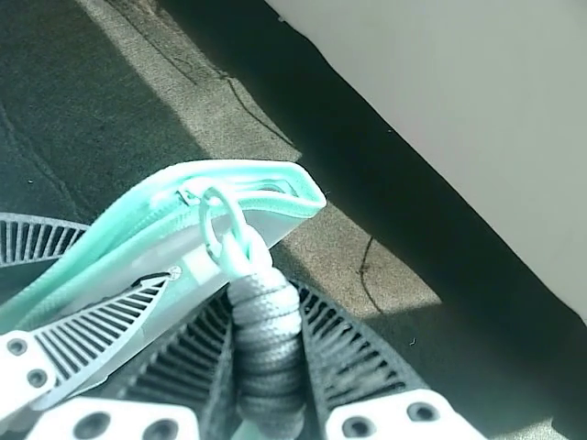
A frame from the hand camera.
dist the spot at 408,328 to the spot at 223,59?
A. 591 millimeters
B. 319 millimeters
B
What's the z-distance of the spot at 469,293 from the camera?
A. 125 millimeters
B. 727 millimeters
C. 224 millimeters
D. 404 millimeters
D
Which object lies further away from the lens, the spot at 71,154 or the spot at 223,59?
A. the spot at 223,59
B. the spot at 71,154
A
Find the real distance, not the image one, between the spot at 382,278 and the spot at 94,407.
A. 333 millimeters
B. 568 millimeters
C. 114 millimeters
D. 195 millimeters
A
